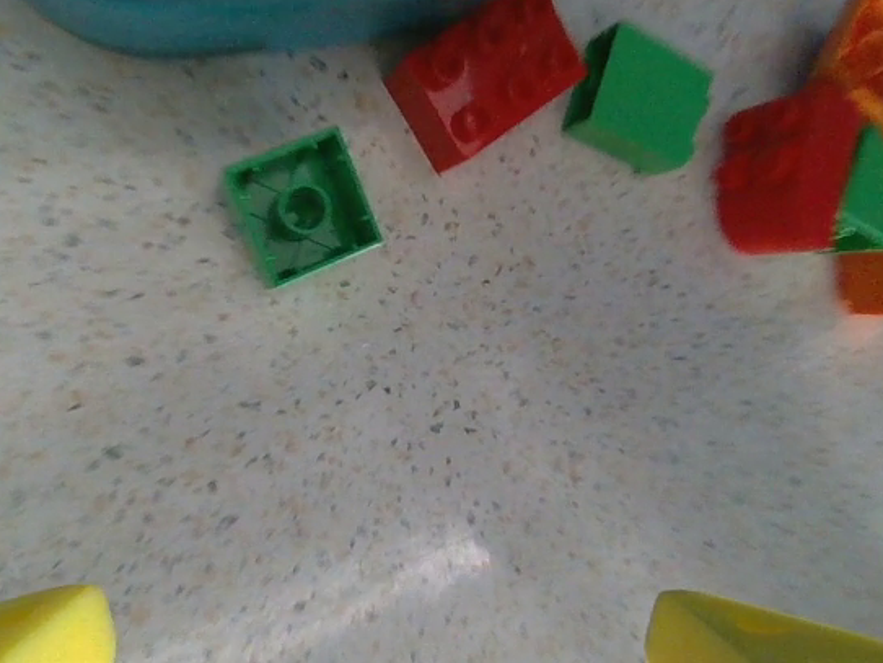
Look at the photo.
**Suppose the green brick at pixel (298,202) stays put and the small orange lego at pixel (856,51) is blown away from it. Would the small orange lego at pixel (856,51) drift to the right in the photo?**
Yes.

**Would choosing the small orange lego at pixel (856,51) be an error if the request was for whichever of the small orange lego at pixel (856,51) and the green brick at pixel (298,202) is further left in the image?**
Yes.

